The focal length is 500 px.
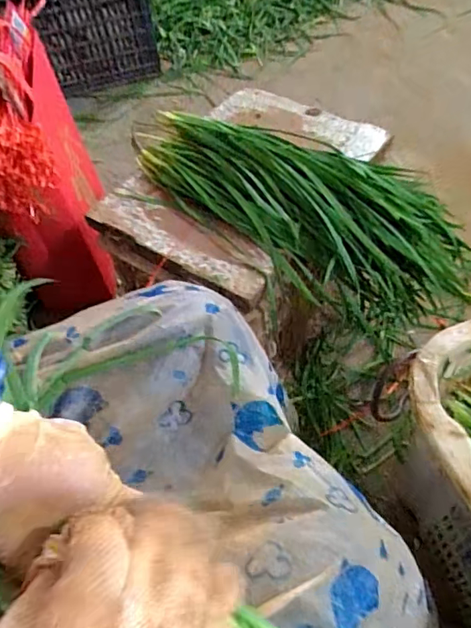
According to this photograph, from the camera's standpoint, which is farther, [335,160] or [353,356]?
[353,356]

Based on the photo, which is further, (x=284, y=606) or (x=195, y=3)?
(x=195, y=3)

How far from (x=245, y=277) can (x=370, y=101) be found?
1069 mm

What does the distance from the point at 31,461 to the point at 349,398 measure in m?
0.639

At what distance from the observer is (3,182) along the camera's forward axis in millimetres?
624

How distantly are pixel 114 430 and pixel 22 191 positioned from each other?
427 mm

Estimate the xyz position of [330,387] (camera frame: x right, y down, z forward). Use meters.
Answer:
(0.162, 0.125, 0.834)

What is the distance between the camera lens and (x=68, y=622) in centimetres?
18.0

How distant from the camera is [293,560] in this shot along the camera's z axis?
0.301m

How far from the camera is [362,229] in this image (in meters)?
0.657

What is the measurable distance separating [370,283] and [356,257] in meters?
0.041

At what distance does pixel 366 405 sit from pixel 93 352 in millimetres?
550

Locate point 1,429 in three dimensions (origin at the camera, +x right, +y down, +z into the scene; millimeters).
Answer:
(-124, 61, 269)

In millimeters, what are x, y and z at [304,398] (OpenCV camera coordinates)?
(117, 143, 830)

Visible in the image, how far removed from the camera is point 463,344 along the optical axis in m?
0.493

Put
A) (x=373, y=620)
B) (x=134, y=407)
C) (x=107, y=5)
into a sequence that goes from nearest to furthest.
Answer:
(x=373, y=620)
(x=134, y=407)
(x=107, y=5)

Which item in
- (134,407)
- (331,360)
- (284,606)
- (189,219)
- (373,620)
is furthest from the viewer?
(331,360)

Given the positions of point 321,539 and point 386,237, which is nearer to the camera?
point 321,539

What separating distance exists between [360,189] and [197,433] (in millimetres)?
439

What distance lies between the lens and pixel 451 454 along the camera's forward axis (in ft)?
1.416

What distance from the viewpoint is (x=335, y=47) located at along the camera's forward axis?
1.423m

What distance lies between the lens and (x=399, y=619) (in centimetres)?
35.3

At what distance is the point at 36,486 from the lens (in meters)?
0.258
